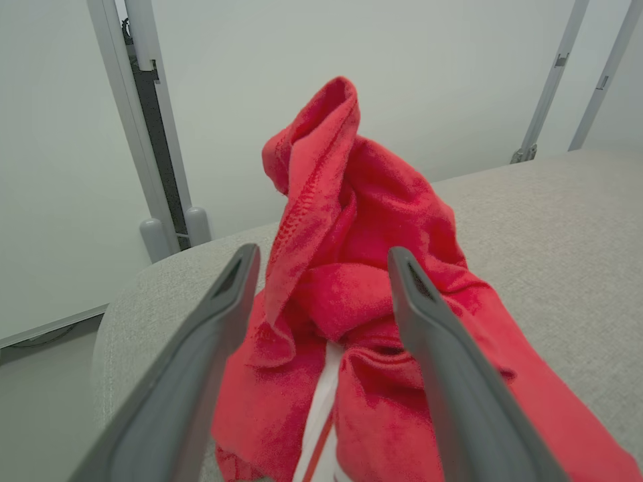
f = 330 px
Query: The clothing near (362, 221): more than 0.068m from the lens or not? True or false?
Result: True.
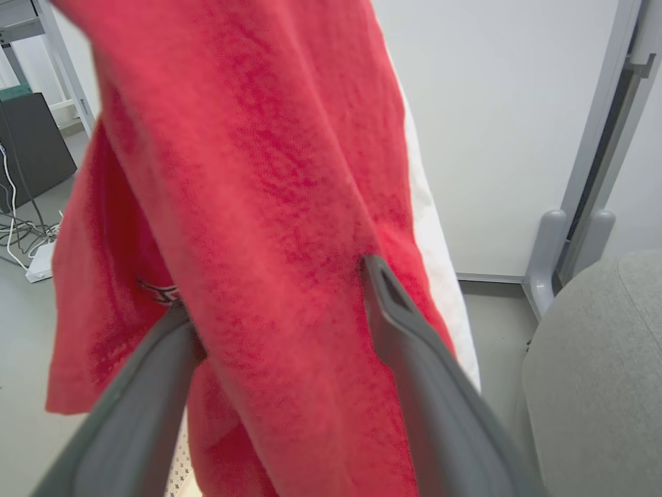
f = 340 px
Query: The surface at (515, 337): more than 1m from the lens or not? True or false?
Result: False.
